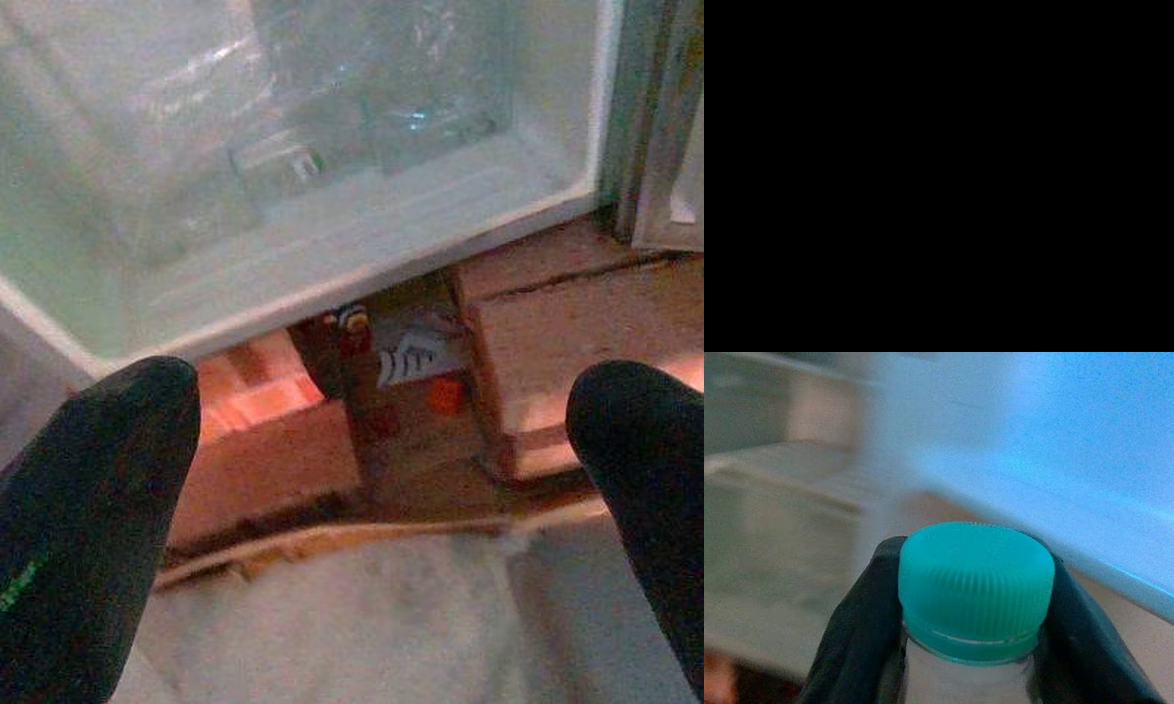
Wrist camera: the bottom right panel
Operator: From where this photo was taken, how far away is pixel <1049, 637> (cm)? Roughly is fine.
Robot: approx. 6 centimeters
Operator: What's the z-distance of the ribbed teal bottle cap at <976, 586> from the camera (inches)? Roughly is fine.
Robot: approx. 2 inches
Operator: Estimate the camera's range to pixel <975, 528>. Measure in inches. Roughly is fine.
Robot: approx. 3 inches
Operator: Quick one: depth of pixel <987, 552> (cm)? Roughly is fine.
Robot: approx. 7 centimeters
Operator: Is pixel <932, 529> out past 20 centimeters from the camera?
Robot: no
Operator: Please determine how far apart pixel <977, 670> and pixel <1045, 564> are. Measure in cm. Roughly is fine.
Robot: approx. 3 centimeters
